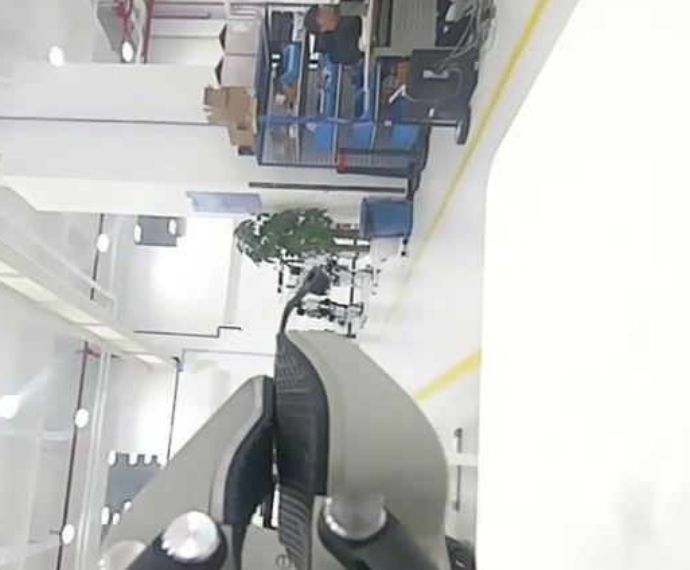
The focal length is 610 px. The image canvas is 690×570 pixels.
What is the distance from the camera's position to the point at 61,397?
682.3 centimetres

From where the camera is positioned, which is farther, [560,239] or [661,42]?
[560,239]

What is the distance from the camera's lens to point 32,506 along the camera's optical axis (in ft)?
19.965

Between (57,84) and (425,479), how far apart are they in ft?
19.059

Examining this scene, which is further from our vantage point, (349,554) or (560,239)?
(560,239)

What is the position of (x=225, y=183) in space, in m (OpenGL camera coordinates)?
(-1.019, 0.785, -4.994)

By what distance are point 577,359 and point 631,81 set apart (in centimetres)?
21.8

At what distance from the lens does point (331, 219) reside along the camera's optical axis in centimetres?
568.2

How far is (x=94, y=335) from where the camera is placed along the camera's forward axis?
7271 mm

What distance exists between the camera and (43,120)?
499.5cm

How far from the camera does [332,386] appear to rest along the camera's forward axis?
0.339ft

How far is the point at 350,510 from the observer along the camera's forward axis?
82mm

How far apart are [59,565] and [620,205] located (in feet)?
25.097

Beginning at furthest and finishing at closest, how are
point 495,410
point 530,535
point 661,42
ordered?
1. point 495,410
2. point 530,535
3. point 661,42

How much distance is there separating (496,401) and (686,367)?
0.375 meters

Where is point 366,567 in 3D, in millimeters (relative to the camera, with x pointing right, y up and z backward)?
(3, -38, -77)

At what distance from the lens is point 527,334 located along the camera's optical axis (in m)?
0.670

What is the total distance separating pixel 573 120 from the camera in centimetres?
62.1

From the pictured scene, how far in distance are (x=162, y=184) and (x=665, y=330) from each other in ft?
16.215

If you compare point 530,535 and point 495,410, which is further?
point 495,410

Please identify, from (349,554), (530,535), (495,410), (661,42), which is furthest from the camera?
(495,410)

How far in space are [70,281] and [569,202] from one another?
7.159 metres

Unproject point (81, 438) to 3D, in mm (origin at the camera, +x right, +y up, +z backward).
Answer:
(-3347, -1964, -6994)
